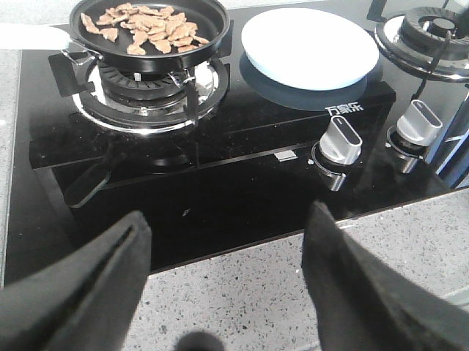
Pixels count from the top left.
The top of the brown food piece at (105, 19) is 69 mm above the work surface.
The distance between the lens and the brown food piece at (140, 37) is 386 mm.
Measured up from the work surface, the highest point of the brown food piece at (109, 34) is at 70 mm.
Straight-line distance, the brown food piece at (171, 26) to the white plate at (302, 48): 205 mm.
